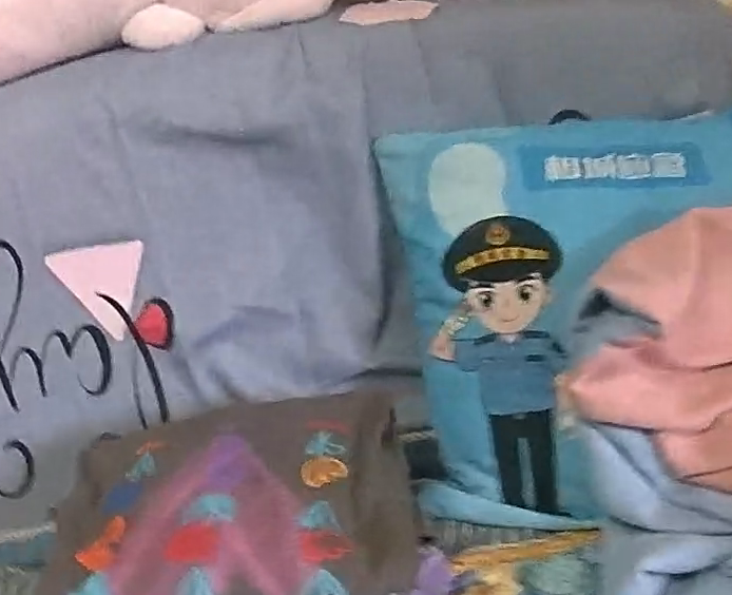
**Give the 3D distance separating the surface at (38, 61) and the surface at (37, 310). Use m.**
Around 0.261 m.

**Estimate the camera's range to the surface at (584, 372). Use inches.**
Around 22.9 in.

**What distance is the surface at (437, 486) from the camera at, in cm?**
Around 68.3 cm.

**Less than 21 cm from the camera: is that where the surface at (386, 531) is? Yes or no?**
No.

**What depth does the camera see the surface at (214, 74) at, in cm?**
Around 72.9 cm.

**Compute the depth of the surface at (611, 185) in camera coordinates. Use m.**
Around 0.679 m.

